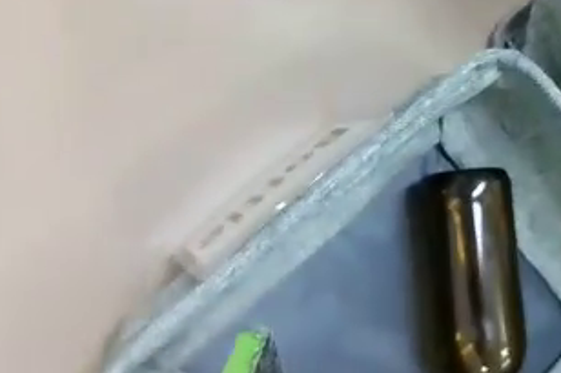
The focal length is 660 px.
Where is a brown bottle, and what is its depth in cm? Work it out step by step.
Pixel: (470, 201)
Endpoints: (451, 339), (524, 331)
Apparent size = √((524 - 451)² + (339 - 331)²) = 73 px
True size ≈ 4.1 cm
Distance = focal length · true size / apparent size = 660 · 4.1 / 73 = 37.1 cm
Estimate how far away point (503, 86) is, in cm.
36.7
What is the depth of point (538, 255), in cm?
41.1
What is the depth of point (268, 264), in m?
0.360
